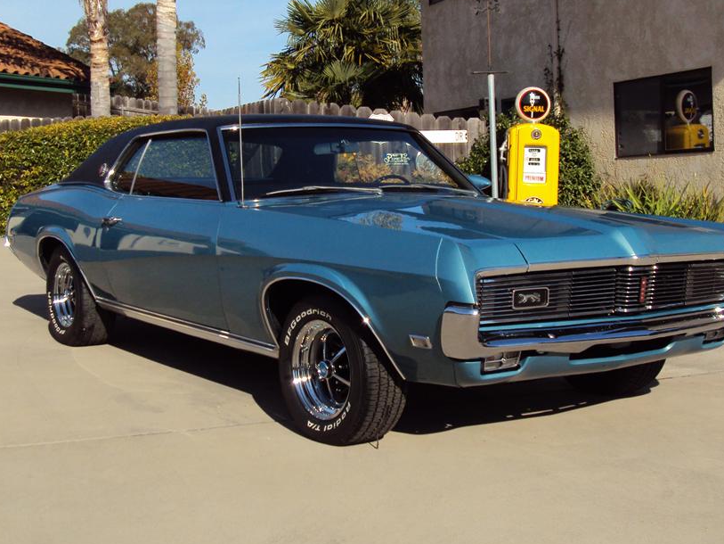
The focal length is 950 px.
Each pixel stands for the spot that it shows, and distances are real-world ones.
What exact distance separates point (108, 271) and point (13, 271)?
5167 mm

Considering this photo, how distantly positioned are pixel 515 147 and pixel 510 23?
3.34m

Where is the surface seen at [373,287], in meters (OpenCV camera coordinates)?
(0.05, 0.06, 3.94)

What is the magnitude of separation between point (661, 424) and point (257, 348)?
2.03 meters

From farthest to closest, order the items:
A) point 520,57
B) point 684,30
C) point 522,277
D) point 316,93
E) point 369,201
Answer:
point 316,93
point 520,57
point 684,30
point 369,201
point 522,277

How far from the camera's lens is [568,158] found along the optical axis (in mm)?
11805

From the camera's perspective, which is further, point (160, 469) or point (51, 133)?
point (51, 133)

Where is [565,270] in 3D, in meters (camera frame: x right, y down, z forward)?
(0.84, -0.01, 3.92)

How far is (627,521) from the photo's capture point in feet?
11.3

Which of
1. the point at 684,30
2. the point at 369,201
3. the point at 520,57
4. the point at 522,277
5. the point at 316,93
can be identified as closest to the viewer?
the point at 522,277

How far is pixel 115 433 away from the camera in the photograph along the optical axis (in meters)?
4.57

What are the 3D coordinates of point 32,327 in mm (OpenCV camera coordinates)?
(-2484, 420, 7272)

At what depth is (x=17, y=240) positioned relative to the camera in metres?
7.13

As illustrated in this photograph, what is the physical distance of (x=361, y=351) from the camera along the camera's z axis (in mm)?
4058

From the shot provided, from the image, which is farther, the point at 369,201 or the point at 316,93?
the point at 316,93

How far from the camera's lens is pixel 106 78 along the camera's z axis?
1784cm

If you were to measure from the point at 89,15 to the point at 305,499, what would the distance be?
15.9m

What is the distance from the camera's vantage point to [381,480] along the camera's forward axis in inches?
153

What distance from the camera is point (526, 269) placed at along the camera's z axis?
3.76 m

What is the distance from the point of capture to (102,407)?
503cm

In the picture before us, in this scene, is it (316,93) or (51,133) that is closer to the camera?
(51,133)

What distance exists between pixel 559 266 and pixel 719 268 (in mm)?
1059

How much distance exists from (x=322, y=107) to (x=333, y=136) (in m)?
7.82
